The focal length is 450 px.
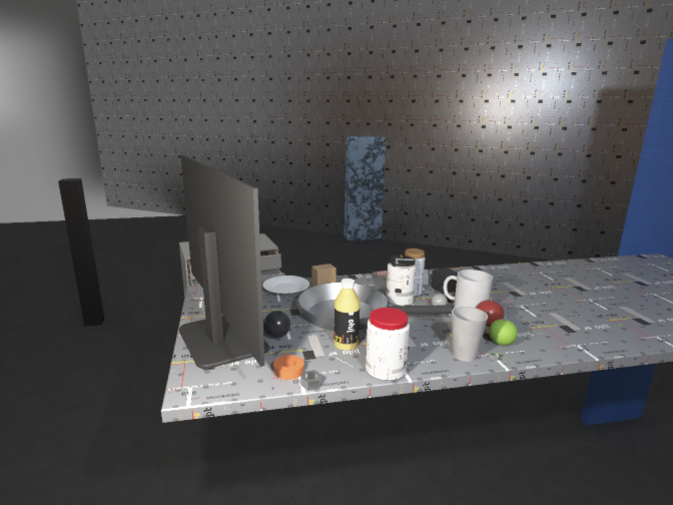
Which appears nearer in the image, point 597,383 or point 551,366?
point 551,366

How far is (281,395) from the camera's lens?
2.910 feet

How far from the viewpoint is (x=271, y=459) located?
1.763 m

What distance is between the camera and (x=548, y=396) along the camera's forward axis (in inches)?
86.62

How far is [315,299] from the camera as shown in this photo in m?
1.285

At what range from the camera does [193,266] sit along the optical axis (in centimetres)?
123.8

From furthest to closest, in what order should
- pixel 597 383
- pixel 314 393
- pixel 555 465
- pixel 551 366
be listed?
pixel 597 383
pixel 555 465
pixel 551 366
pixel 314 393

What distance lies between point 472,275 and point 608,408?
1.229 metres

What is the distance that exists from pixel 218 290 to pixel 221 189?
0.812ft

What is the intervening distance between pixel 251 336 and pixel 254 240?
0.205m

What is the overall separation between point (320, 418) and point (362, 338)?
1.043 meters

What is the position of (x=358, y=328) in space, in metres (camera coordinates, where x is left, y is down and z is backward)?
(-0.049, 0.176, -1.054)

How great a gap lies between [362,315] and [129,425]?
4.346ft

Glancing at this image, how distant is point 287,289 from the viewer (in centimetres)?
137.7

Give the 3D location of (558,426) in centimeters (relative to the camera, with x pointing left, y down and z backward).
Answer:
(-95.8, 75.3, -199.9)

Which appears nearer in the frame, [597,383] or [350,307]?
[350,307]

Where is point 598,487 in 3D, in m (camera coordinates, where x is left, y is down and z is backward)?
(-0.953, 0.857, -1.690)

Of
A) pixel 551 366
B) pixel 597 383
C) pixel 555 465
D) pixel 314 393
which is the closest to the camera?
pixel 314 393

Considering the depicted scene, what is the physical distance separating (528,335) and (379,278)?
0.497 m

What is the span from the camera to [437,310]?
1.126 metres

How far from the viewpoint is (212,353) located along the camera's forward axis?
100.8cm

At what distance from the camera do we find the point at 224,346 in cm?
103.8
